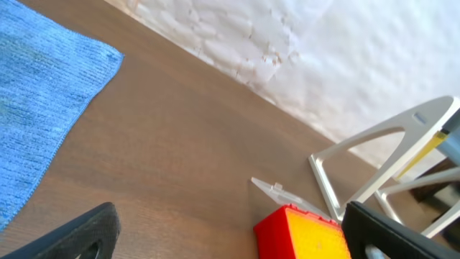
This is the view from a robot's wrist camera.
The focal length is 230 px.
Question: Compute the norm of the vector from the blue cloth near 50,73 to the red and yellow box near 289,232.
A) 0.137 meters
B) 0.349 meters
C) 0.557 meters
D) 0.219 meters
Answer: B) 0.349 meters

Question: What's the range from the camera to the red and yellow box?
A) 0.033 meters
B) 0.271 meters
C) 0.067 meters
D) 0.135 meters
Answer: B) 0.271 meters

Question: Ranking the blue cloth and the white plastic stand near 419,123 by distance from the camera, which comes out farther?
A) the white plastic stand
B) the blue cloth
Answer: A) the white plastic stand

